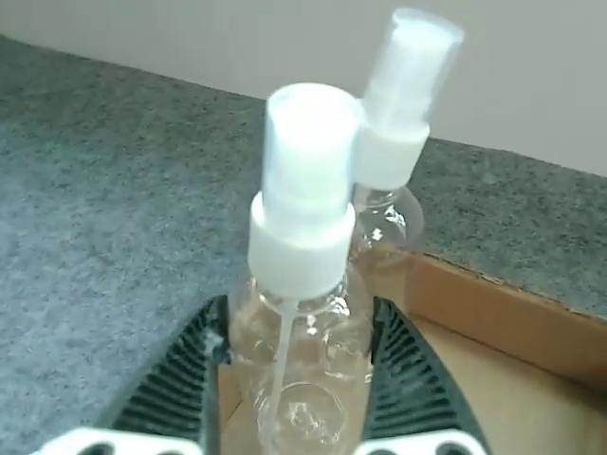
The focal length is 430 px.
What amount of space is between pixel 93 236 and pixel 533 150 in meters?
0.293

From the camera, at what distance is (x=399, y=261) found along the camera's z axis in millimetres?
144

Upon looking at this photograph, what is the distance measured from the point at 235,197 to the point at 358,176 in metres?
0.172

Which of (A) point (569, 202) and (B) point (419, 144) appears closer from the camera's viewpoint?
(B) point (419, 144)

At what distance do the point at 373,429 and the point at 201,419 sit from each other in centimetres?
3.4

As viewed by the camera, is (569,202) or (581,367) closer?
(581,367)

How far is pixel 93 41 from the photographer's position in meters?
0.416

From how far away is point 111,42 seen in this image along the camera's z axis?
406 mm

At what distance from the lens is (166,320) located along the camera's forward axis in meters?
0.217

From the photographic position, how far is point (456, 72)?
285 millimetres

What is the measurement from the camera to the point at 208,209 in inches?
10.74

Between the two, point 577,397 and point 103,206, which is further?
point 103,206

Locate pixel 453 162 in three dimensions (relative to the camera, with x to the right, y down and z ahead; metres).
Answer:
(0.098, -0.046, 0.300)

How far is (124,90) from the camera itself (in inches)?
14.98

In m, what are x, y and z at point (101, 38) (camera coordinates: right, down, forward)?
(-0.203, -0.181, 0.409)

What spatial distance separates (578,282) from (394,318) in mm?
166

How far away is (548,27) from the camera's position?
24.5 centimetres

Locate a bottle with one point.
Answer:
(302, 238)
